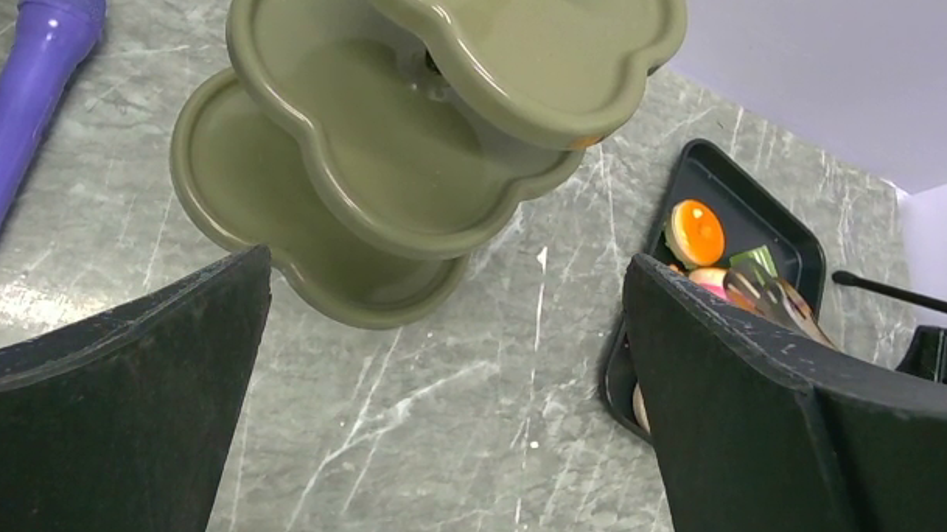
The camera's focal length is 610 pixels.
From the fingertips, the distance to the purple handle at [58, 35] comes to fifteen inches.
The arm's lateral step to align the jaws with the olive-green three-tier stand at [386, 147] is two inches left.
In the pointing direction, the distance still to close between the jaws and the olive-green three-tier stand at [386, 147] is seven inches.
